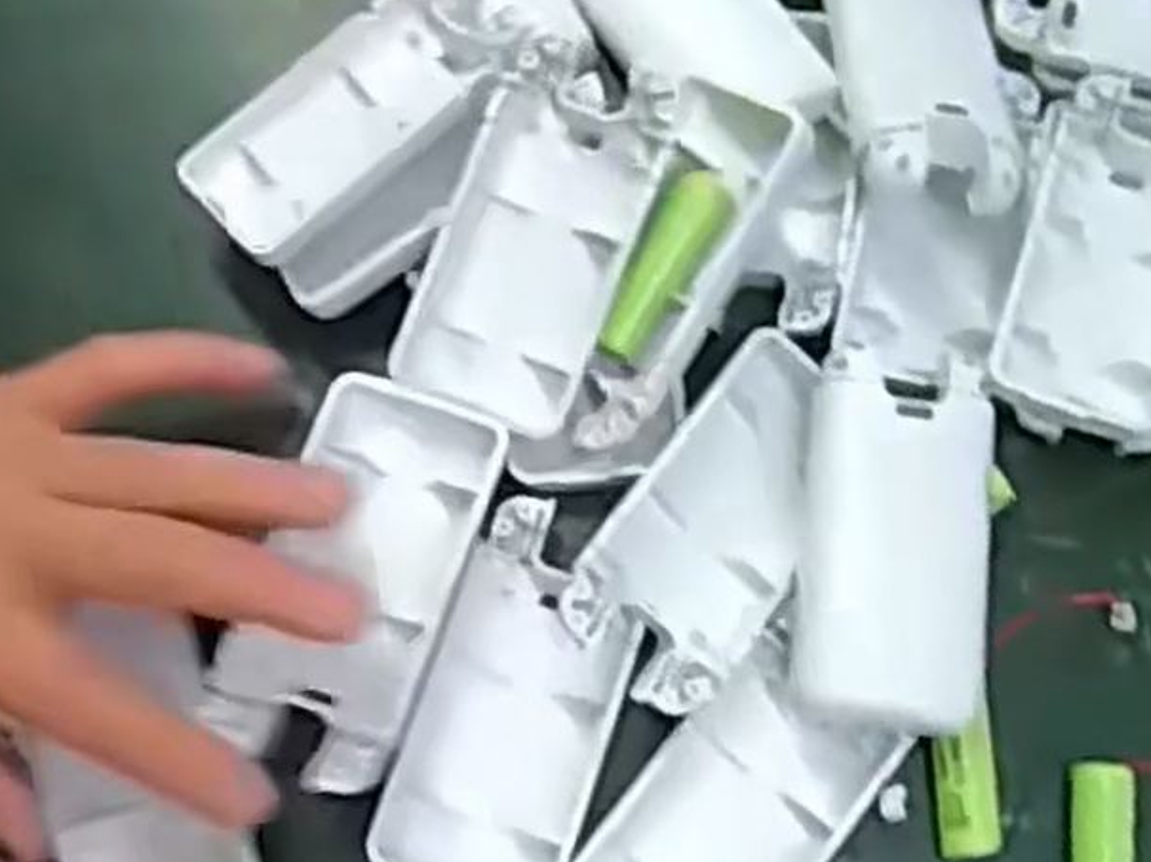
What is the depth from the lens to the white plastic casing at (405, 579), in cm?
35.4
